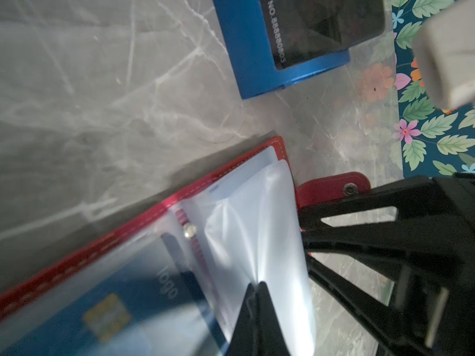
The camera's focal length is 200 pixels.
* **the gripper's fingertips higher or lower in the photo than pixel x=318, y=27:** lower
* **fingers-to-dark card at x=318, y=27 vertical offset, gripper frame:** up by 0.106 meters
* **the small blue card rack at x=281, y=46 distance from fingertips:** 0.111 meters
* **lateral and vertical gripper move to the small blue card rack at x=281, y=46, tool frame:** right by 0.009 meters; up by 0.098 meters
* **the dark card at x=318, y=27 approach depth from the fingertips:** 0.054 meters
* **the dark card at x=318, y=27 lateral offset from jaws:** right by 0.027 meters
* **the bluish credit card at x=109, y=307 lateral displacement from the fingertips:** left by 0.049 meters
